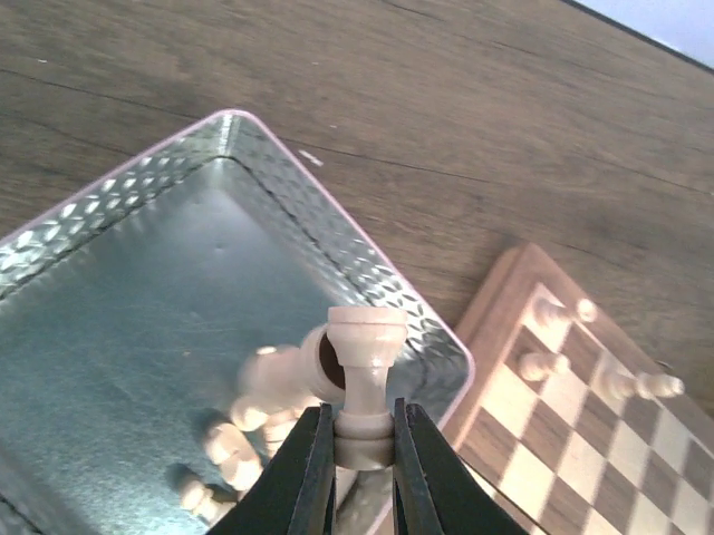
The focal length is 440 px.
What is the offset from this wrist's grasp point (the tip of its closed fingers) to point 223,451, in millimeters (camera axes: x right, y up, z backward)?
(-60, -43, -92)

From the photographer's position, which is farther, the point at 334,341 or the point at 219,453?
the point at 219,453

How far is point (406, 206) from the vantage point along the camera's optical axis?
28.2cm

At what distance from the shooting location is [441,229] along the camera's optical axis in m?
0.289

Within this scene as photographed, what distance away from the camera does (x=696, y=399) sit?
0.347 m

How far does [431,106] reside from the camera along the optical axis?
0.314 metres

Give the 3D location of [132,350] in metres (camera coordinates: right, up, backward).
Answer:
(-0.104, -0.036, -0.197)

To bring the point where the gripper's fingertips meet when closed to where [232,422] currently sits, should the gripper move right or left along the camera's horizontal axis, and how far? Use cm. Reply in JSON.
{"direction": "left", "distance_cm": 6.1}

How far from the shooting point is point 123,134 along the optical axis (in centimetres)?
22.2

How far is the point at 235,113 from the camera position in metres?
0.195

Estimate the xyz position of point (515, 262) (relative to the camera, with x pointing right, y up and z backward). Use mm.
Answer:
(97, 6, -275)

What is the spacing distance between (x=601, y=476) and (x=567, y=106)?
0.973ft

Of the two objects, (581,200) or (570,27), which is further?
(570,27)

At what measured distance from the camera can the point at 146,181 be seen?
19.5 cm

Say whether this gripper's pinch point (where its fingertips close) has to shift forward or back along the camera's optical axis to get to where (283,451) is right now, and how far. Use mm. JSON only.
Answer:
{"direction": "back", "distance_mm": 26}

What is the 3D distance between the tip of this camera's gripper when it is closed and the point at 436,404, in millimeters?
127

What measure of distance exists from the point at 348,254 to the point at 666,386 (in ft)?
0.634

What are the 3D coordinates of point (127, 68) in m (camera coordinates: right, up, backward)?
(-0.126, 0.109, -0.233)

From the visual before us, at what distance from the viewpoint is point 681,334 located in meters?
0.361

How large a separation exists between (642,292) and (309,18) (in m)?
0.331

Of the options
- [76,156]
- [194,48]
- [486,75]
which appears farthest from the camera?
[486,75]

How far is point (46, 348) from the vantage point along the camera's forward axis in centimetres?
18.4

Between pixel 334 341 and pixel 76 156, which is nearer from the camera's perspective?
pixel 334 341

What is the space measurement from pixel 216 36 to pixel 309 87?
0.061 meters

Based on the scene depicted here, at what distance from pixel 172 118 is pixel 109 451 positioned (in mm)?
168

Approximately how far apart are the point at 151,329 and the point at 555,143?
0.331m

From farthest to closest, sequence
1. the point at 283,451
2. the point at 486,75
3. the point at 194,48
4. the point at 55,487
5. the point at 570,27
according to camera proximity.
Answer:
1. the point at 570,27
2. the point at 486,75
3. the point at 194,48
4. the point at 55,487
5. the point at 283,451
